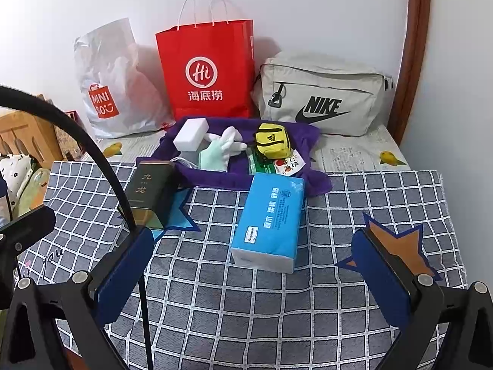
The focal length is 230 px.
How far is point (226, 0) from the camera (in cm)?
54.0
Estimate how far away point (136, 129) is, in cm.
59.4
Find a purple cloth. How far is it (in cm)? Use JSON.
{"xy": [303, 135], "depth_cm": 52.8}
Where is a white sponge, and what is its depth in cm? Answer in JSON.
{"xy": [188, 140], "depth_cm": 48.5}
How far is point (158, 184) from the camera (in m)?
0.386
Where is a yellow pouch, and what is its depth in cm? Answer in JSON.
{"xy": [272, 140], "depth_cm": 50.9}
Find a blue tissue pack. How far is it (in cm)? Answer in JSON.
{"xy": [266, 235], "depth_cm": 30.7}
